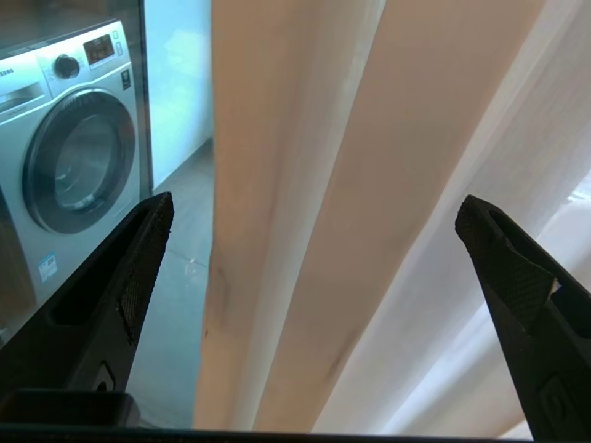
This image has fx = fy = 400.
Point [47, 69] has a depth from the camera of 96.7 cm.
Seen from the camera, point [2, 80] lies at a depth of 86.1 cm.
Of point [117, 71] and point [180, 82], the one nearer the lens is point [117, 71].
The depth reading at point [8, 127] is 91.5 cm.
